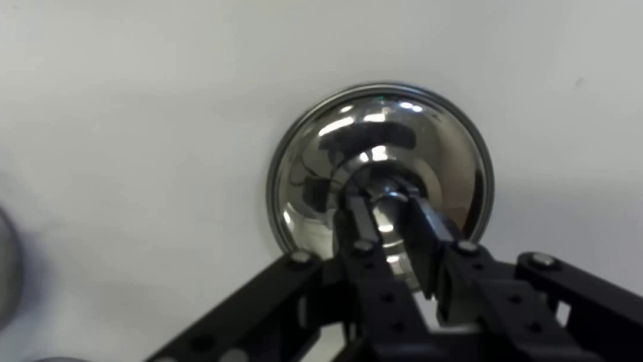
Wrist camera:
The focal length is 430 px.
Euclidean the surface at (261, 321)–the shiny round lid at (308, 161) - 3.7 inches
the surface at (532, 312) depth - 3.8 inches
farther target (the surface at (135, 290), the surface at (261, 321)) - the surface at (135, 290)
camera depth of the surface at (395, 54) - 6.9 inches
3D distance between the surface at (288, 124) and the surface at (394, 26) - 2.3 inches
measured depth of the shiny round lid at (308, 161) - 7.0 inches
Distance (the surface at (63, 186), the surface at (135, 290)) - 2.2 inches
